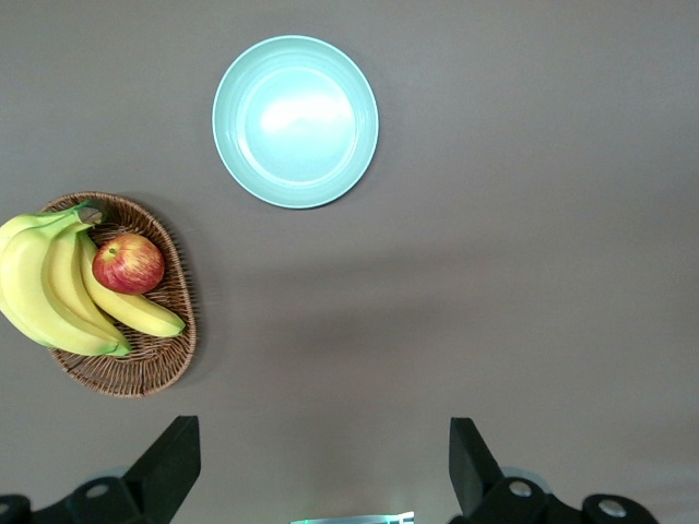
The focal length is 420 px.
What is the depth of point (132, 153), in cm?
53.4
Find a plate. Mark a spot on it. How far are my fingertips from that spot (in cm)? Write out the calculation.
Where the fingertips would meet: pixel (326, 426), depth ~ 16.4 cm
Plate: pixel (294, 119), depth ~ 52.0 cm
Ahead = object depth - fingertip depth = 52.0 - 16.4 = 35.6 cm
Right of the fingertips ~ -6.2 cm
Down from the fingertips ~ -24.4 cm
Total distance = sqrt(ahead**2 + right**2 + down**2) = sqrt(35.6**2 + (-6.2)**2 + (-24.4)**2) = 43.6 cm
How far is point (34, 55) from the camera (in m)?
0.508
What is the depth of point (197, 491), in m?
0.649
